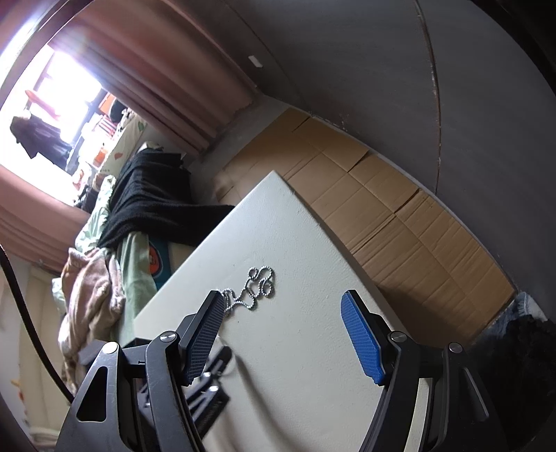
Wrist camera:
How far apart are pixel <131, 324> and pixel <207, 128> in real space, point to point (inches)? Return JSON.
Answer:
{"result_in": 51.7}
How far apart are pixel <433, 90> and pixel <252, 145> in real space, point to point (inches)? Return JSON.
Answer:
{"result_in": 40.2}
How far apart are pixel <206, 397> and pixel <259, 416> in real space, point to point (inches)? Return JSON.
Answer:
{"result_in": 2.9}
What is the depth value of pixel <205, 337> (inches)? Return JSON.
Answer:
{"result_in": 3.3}
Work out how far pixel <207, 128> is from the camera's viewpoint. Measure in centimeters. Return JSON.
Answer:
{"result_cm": 126.7}
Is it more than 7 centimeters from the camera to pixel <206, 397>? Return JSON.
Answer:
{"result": true}
